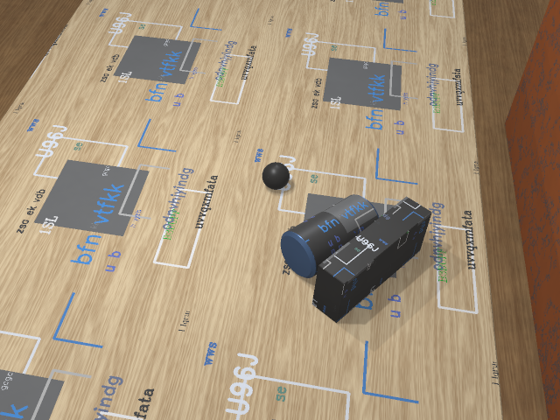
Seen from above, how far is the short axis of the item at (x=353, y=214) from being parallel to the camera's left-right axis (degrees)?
46°

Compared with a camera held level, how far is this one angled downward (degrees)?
44°

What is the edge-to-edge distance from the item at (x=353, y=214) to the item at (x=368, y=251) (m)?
0.004 meters

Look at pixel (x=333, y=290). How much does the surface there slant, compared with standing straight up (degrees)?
0°

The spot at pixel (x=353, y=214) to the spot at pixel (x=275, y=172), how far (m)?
0.147 meters

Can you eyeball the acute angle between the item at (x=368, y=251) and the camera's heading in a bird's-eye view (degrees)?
39°

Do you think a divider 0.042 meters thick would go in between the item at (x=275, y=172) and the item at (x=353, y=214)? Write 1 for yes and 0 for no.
1

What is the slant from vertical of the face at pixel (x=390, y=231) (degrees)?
90°

